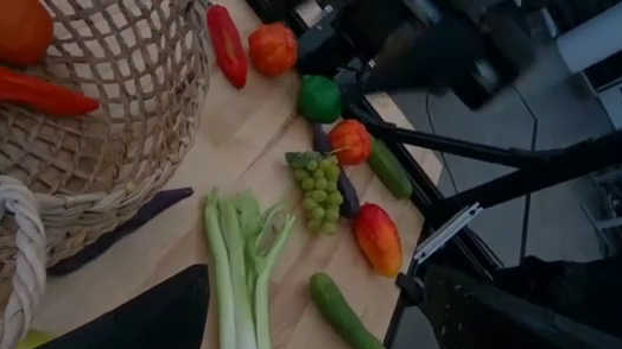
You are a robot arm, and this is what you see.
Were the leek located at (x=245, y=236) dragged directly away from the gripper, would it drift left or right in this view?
left
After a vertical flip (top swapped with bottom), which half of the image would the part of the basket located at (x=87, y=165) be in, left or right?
left
